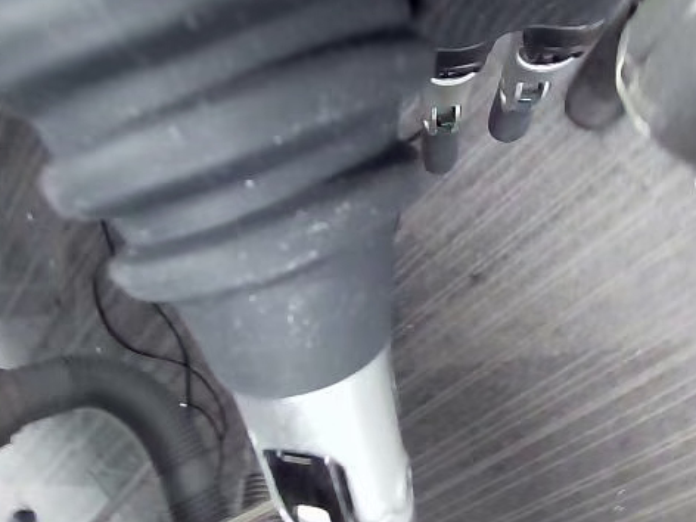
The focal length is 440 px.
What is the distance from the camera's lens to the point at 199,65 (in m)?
0.043

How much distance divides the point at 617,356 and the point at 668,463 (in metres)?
0.160

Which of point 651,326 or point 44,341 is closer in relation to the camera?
point 651,326

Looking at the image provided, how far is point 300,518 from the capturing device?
74mm

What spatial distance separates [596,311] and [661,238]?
109mm

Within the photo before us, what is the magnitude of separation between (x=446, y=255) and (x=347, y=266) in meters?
0.561

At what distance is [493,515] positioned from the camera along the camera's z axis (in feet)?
2.176

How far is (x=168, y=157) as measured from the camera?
0.045m

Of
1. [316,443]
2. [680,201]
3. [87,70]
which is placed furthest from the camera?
[680,201]

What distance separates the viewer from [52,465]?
2.926ft

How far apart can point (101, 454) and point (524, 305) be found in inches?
32.53

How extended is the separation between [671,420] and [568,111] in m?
0.404

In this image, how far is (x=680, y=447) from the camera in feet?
1.894

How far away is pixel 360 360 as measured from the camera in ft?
0.205

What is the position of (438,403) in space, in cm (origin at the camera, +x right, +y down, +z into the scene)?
(13.1, 20.7, 64.7)

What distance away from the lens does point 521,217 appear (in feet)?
1.860

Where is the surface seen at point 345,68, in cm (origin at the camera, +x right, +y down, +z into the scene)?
(0.0, -2.2, 5.0)

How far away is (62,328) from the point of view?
820 mm

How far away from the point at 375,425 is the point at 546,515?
0.722 metres

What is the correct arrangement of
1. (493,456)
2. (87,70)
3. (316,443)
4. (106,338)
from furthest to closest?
(106,338) > (493,456) > (316,443) > (87,70)

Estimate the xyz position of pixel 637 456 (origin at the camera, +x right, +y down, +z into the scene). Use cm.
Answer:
(37.6, 25.4, 59.3)

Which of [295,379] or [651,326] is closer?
[295,379]
